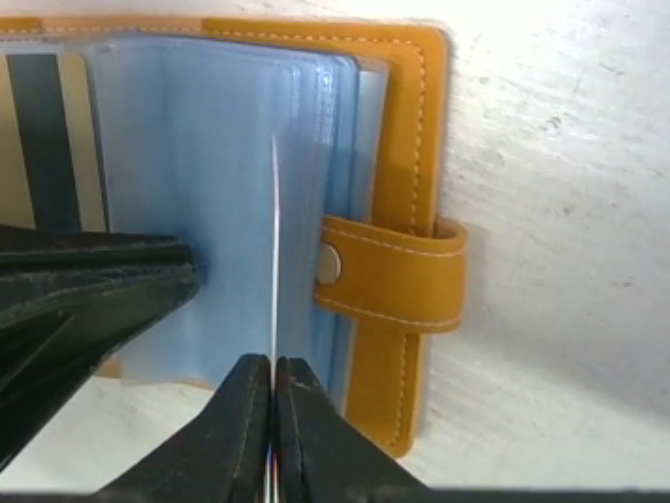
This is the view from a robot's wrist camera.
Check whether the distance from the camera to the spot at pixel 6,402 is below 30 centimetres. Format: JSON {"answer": true}
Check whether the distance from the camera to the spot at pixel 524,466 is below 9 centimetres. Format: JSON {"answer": false}
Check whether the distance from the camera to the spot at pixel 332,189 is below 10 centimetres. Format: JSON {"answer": false}
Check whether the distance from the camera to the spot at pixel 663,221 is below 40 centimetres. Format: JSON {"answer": true}
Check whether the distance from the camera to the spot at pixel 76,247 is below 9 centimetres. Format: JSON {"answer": false}
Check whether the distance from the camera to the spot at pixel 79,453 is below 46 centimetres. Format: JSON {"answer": true}
